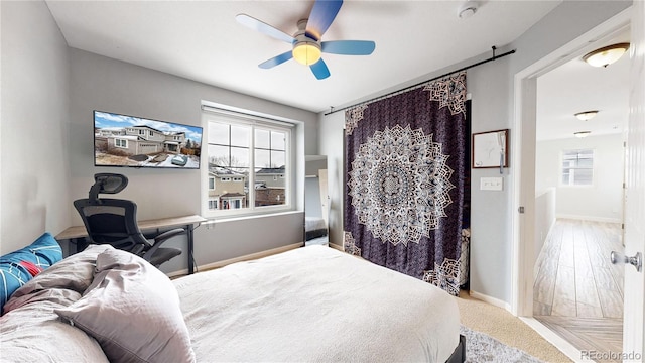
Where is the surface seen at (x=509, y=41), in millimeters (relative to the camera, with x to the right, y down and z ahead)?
(1743, -1301, 2102)

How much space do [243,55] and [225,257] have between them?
2603 mm

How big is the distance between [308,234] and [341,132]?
1.88m

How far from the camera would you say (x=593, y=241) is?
171 inches

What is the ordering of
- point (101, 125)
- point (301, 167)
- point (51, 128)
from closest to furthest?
point (51, 128) < point (101, 125) < point (301, 167)

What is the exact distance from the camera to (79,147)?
2.28m

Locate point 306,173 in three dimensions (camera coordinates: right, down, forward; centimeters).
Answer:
(-28, -14, 409)

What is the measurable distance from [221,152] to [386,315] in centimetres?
322

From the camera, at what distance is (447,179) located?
250cm

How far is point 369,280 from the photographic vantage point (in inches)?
56.6

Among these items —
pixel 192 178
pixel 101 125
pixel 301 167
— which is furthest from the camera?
pixel 301 167

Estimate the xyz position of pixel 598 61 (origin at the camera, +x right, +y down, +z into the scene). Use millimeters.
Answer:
(2543, -1111, 2080)

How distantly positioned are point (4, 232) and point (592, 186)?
10.8m

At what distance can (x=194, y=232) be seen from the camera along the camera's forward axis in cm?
295

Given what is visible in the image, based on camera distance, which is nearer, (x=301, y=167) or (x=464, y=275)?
(x=464, y=275)

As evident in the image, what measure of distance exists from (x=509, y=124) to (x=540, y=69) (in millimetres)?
477

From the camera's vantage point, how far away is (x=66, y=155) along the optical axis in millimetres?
2141

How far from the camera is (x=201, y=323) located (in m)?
1.04

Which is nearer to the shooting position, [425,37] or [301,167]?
[425,37]

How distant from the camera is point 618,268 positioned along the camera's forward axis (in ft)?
9.56

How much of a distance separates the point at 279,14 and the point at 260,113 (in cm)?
194

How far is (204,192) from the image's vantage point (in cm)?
329

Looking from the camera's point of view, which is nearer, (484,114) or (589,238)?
(484,114)
